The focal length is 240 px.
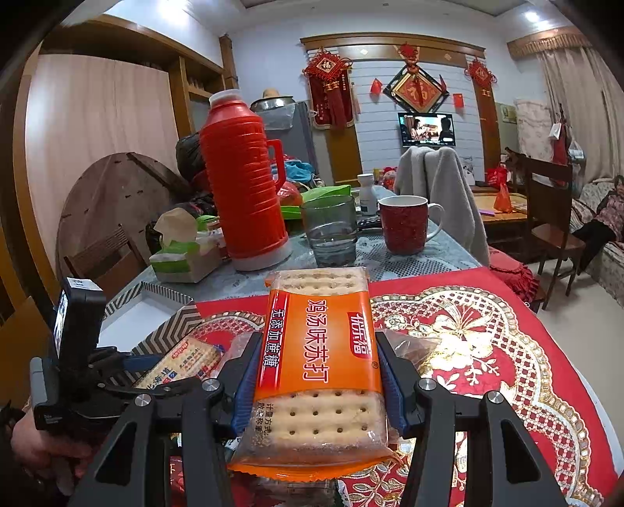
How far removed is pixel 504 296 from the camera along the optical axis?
0.237 metres

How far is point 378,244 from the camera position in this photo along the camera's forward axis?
1.489ft

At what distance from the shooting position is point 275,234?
1.453 feet

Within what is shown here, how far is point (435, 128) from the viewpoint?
2.242 metres

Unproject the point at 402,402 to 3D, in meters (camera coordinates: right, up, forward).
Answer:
(0.030, -0.043, 0.071)

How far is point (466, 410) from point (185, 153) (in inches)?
67.43

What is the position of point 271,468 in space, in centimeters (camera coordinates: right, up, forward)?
(-1.6, -7.3, 6.9)

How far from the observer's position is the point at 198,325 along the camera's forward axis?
12.14 inches

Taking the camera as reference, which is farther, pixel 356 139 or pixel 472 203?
pixel 356 139

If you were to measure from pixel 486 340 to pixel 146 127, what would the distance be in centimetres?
199.3

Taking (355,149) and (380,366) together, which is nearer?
(380,366)

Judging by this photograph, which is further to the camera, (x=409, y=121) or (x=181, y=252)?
(x=409, y=121)

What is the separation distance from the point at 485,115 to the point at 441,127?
844 mm

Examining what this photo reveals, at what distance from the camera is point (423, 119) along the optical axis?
2213 mm

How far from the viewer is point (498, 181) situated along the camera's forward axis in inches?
87.56

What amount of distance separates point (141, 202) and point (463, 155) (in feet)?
11.301

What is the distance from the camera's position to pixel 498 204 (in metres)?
1.475

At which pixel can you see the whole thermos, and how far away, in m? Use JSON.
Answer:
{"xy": [244, 179], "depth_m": 0.381}

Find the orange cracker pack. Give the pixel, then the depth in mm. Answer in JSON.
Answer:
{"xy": [320, 363], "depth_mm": 99}
